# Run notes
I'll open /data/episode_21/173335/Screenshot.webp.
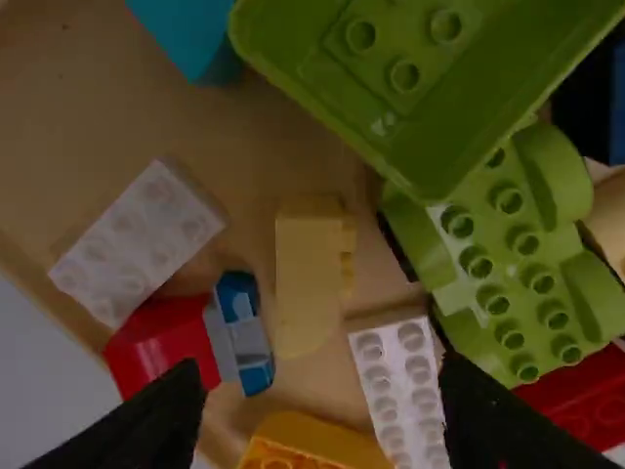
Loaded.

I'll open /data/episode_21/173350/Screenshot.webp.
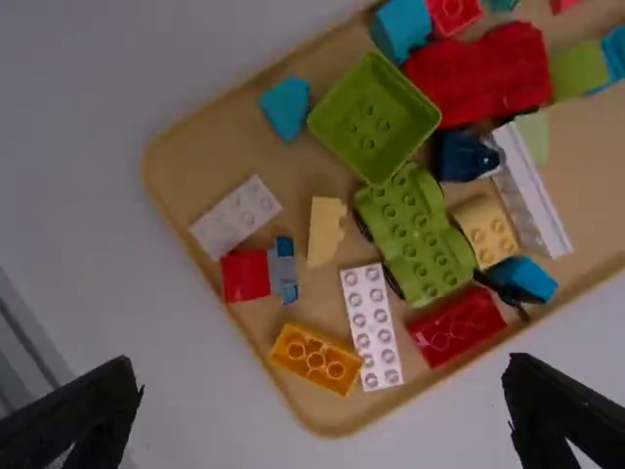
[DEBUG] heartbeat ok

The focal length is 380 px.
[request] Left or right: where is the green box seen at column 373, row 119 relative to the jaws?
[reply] right
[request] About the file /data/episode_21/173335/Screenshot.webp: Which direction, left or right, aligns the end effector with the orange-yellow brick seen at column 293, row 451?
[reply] left
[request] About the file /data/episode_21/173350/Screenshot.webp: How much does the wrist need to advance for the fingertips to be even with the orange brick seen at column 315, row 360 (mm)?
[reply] 139 mm
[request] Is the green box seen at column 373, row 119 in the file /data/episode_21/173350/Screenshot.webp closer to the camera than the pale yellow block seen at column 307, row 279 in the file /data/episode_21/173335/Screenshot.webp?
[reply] no
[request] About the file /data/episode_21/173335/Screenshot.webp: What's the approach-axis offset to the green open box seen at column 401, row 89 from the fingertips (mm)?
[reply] 46 mm
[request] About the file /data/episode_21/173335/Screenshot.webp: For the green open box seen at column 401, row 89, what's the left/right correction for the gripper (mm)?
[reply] 23 mm to the right
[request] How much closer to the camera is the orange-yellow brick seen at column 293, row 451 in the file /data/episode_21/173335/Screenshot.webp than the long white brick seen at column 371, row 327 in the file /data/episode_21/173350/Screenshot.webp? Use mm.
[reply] 132 mm
